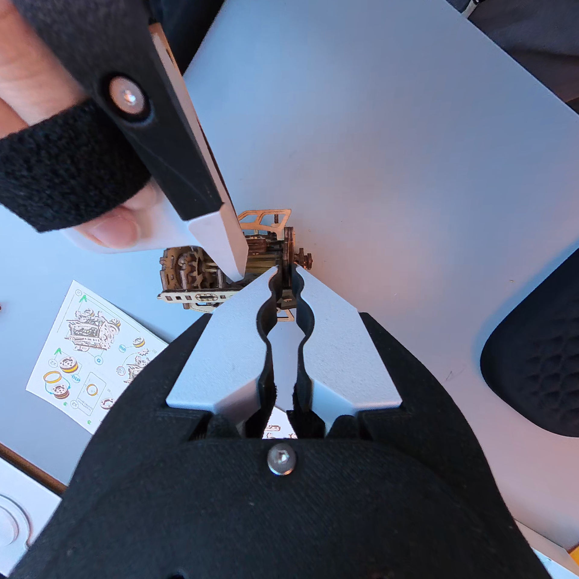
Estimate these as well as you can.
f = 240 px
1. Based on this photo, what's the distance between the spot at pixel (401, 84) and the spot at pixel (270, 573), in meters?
0.260 m
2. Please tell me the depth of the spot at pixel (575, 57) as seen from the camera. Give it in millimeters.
197 mm
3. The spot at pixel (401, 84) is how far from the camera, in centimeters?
18.3 cm
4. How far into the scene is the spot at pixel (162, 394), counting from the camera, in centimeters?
6.7 cm
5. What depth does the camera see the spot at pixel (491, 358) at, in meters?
0.207 m
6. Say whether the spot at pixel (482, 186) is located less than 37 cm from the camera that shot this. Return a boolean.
true
